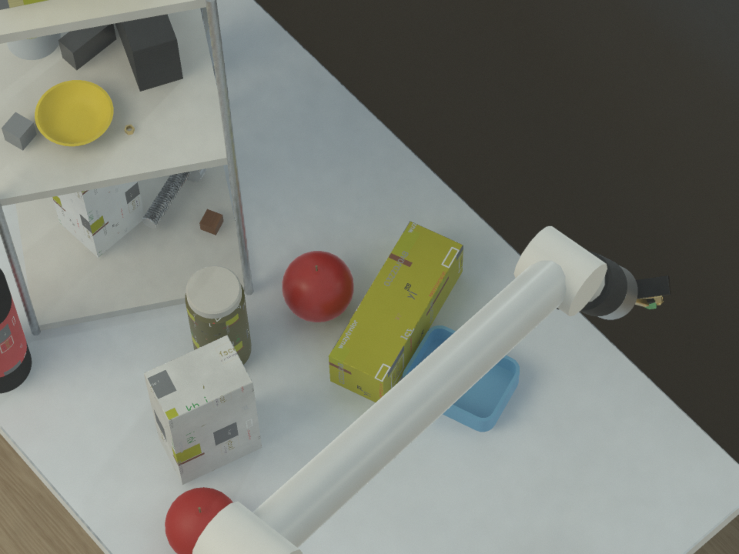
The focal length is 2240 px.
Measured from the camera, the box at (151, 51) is two hundred thirty-six centimetres away.
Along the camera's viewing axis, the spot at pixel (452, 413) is two hundred fifty-four centimetres out.
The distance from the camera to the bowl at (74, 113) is two hundred forty centimetres.
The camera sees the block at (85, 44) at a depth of two hundred forty-one centimetres.
